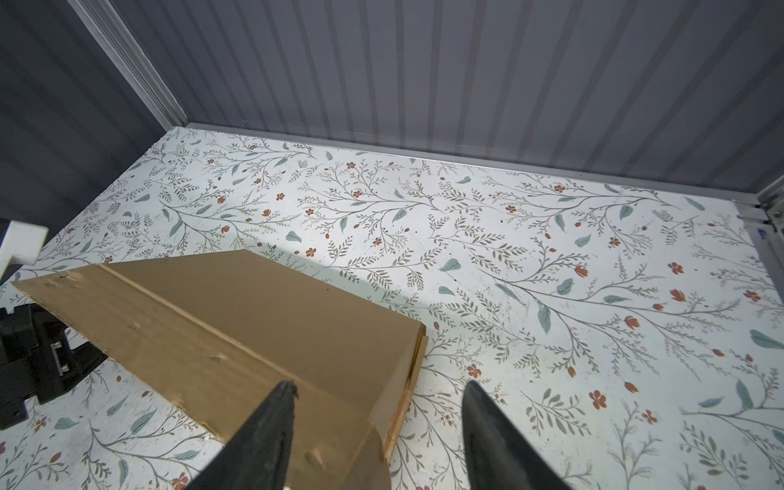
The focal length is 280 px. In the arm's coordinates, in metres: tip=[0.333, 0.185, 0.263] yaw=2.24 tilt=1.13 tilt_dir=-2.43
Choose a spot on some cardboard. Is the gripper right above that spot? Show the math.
Cardboard: at (221, 324)
Where the gripper would land: (398, 443)
Error right in the image ≈ -0.124 m
Error up in the image ≈ 0.062 m
Image right, in the arm's axes = (cos(yaw), sin(yaw)) = (cos(2.24), sin(2.24)) = (-0.620, 0.784)
Image up, in the arm's axes = (-sin(yaw), cos(yaw)) = (-0.784, -0.620)
Move = error right × image right + error up × image up = -0.124 × (-0.620, 0.784) + 0.062 × (-0.784, -0.620) = (0.028, -0.136) m
Goal = tip + move = (0.333, 0.185) + (0.028, -0.136) = (0.361, 0.049) m
Distance to move = √(0.028² + (-0.136)²) = 0.139 m
Lined up (within 0.02 m)? 0.139 ≥ 0.02, so no
